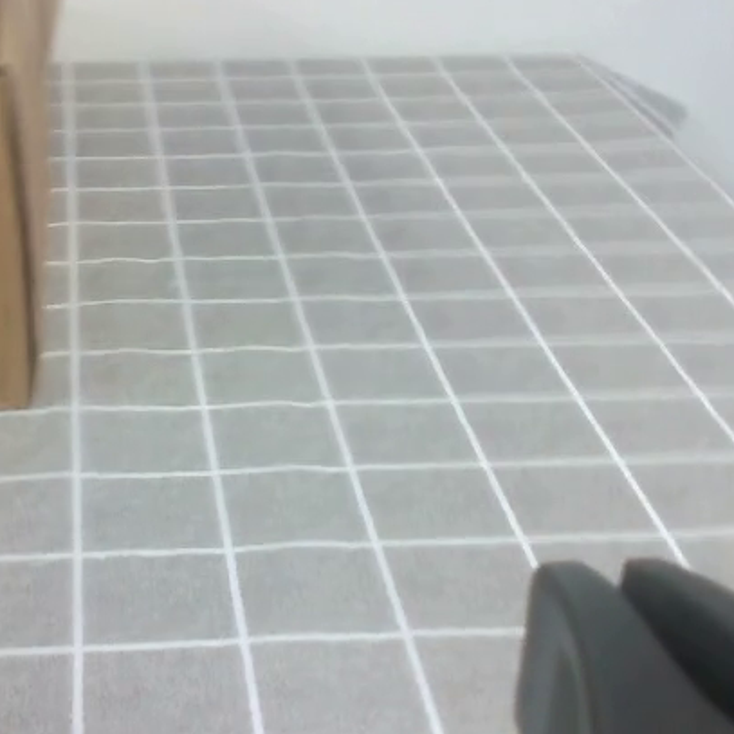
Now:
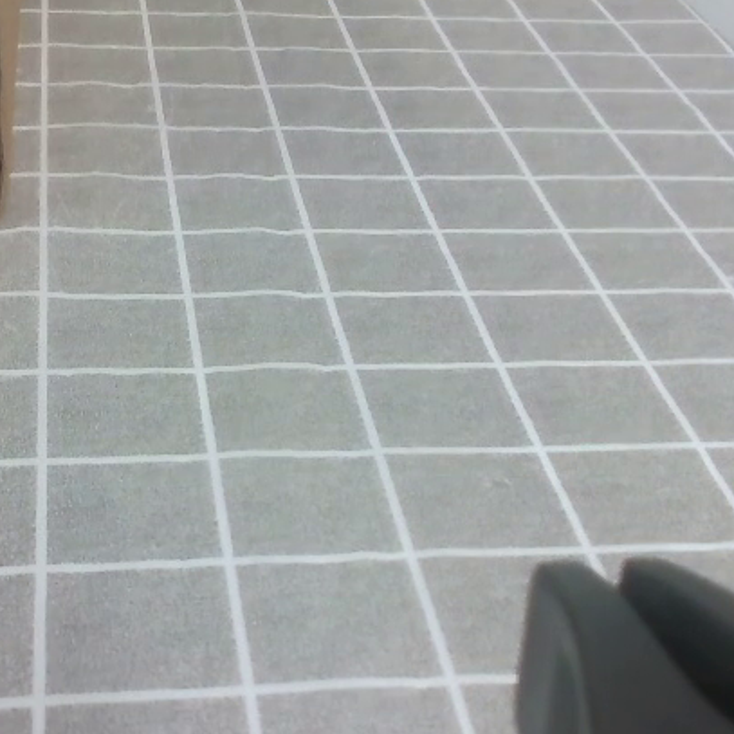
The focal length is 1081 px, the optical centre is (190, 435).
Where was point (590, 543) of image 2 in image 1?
hidden
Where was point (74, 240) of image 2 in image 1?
[104, 418]
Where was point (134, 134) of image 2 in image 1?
[159, 309]
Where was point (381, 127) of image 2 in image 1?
[393, 294]
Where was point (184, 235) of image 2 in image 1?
[209, 409]
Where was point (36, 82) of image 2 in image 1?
[66, 260]
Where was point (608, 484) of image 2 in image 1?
hidden
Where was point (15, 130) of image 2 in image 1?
[47, 310]
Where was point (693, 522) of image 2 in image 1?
hidden
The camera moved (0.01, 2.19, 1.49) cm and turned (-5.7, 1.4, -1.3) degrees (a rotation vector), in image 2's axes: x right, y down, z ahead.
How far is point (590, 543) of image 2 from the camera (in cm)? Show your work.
In image 1: hidden, so can't triangulate
Estimated depth ≈ 29.4 cm
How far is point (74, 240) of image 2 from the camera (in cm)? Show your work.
In image 1: (104, 418)
Lens distortion: small
With the camera's turn undone = (104, 418) rotated by (5.7, -1.4, 1.3) degrees = (78, 307)
Parallax in y = 307 − 240 = 67 px
Pixels from centre = 307 − 435 = -128 px
Depth = (focal length × move down − pixels from centre × move ahead) ÷ parallax = (1081 × 2.19 − (-128) × 1.49) ÷ 67 = (2367.39 − (-190.72)) ÷ 67 = 2558.11 ÷ 67 = 38.2 cm
